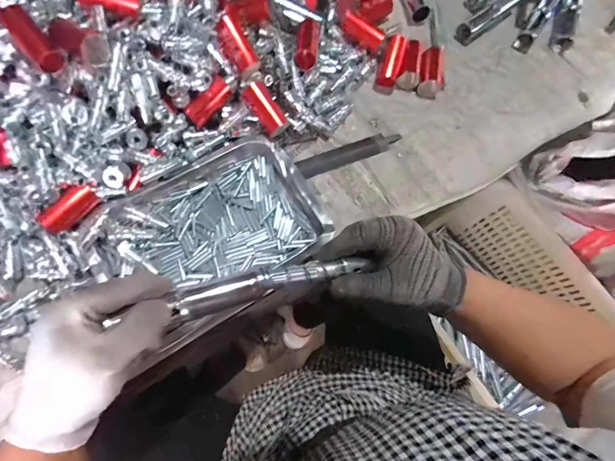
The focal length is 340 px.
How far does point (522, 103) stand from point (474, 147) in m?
0.133

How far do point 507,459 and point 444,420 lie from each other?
0.169ft

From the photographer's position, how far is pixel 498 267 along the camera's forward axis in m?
0.974

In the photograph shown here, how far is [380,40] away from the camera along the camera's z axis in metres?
0.496

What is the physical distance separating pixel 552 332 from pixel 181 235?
392 millimetres

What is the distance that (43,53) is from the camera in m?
0.343

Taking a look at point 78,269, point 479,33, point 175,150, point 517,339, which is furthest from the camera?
point 479,33

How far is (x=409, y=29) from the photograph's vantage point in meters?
0.570

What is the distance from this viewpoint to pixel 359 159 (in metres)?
0.469

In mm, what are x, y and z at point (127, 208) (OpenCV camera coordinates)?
(-207, -25, 380)

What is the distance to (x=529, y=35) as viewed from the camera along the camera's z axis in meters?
0.559

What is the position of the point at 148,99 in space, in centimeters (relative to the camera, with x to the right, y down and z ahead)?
(-18.4, -15.0, 39.0)

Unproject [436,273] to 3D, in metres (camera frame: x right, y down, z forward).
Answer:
(0.110, 0.038, 0.299)

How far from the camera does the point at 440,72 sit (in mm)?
509

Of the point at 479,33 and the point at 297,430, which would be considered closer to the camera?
the point at 297,430

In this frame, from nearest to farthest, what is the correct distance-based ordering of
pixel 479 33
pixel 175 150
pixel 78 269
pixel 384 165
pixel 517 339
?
1. pixel 517 339
2. pixel 78 269
3. pixel 175 150
4. pixel 384 165
5. pixel 479 33

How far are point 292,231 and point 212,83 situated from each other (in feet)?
0.680

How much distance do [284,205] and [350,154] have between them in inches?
4.83

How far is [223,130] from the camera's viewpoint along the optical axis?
430 millimetres

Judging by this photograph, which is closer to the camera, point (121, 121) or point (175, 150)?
point (121, 121)

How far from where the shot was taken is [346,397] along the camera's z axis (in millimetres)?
400

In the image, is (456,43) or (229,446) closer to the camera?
(229,446)

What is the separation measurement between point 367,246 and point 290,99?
25.5cm
